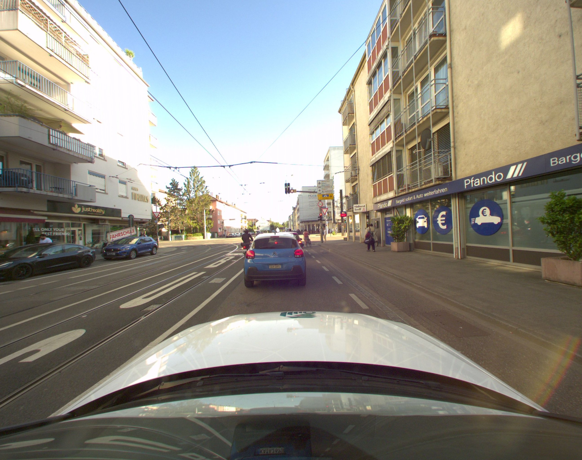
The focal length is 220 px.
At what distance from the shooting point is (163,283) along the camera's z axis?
6725 millimetres

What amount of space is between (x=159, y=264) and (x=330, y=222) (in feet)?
193

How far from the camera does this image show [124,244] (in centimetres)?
1531

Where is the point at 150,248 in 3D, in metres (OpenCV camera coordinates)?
(-11.49, 1.59, 17.31)

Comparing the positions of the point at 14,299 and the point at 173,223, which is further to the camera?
the point at 173,223

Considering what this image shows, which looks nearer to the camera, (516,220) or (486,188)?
(516,220)

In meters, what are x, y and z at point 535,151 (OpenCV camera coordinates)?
(6.25, -1.97, 5.67)

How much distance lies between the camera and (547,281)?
474cm

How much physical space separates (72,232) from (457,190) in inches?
1055

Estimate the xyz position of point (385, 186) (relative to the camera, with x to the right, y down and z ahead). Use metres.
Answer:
(5.35, -2.48, 12.86)

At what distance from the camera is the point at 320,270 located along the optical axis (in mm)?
8271

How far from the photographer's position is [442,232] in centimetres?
926

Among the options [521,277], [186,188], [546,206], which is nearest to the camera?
[546,206]

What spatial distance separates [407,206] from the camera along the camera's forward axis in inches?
457

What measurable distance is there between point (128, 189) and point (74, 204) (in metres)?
5.77

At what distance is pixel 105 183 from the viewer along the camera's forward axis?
59.7ft

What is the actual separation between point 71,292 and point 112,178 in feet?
56.2

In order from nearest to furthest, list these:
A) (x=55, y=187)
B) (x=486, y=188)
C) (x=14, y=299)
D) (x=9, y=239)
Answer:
1. (x=14, y=299)
2. (x=486, y=188)
3. (x=9, y=239)
4. (x=55, y=187)

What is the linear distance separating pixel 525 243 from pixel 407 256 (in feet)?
12.3

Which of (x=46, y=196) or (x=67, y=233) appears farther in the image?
(x=67, y=233)

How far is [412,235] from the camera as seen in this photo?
37.4ft

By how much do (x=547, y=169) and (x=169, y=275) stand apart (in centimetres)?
1135

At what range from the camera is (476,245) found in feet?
24.9
